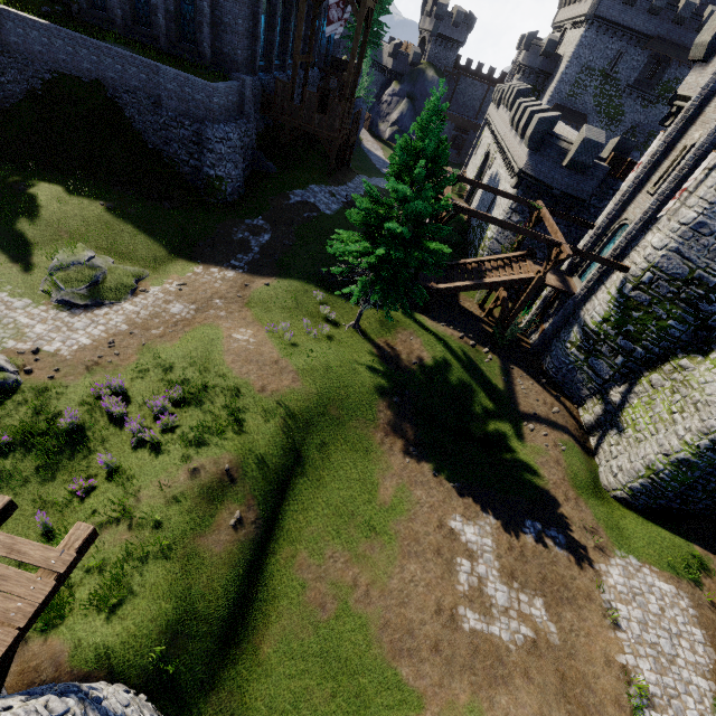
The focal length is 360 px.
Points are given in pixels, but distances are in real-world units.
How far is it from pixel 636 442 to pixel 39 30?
1540 inches

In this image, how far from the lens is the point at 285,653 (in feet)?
32.6

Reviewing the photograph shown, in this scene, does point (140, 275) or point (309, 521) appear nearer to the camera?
point (309, 521)

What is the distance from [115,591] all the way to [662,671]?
1635cm

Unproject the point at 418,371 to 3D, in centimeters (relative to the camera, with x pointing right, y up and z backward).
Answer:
(315, -72, -1850)

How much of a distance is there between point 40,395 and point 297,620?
12085 millimetres

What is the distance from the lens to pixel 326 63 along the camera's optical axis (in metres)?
39.9

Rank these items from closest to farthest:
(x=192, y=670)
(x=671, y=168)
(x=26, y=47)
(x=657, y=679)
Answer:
1. (x=192, y=670)
2. (x=657, y=679)
3. (x=671, y=168)
4. (x=26, y=47)

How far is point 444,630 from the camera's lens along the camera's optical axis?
1107cm

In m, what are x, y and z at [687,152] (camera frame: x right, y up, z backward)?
(15.04, 9.37, -16.34)

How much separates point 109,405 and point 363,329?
12.1 meters

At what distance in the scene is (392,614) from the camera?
439 inches

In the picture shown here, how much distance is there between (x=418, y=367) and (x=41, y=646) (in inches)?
628

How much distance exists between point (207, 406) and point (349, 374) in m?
6.37

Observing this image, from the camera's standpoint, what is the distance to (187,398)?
13852 millimetres

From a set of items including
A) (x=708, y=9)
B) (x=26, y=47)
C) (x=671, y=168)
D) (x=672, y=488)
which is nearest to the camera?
(x=672, y=488)

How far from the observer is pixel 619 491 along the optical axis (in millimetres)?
16156

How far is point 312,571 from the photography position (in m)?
11.6

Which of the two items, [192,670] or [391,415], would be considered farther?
[391,415]

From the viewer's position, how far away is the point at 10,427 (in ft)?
39.6

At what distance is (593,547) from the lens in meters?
14.0

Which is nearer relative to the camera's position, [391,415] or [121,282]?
[391,415]

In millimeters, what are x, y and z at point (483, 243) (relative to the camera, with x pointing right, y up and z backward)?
(10552, 9614, -30016)
